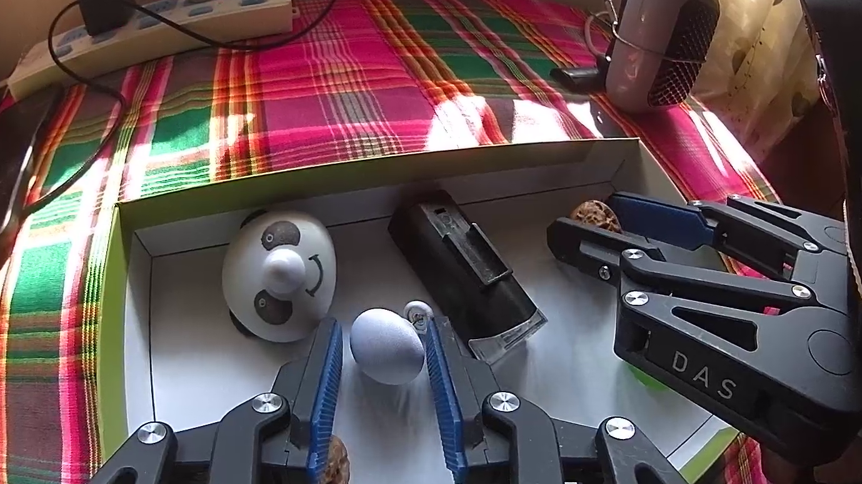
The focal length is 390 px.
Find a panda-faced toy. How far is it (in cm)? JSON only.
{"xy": [280, 264], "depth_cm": 11.5}
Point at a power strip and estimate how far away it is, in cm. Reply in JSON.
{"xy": [255, 7], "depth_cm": 23.7}
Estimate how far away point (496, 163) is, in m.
0.153
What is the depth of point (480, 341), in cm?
12.0
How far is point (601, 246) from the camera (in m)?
0.127
